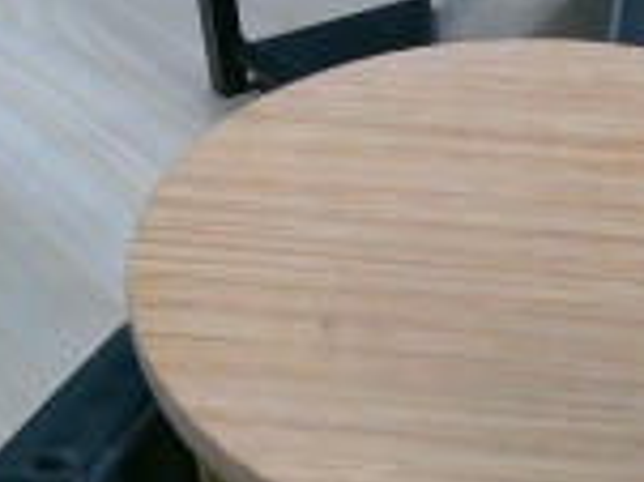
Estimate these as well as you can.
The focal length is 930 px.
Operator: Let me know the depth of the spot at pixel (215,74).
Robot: around 318 mm
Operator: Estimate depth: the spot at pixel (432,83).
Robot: around 91 mm
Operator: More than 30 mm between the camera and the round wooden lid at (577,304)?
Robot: yes
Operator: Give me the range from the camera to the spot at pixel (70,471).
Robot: around 66 mm
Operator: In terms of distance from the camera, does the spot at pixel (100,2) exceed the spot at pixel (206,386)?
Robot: yes
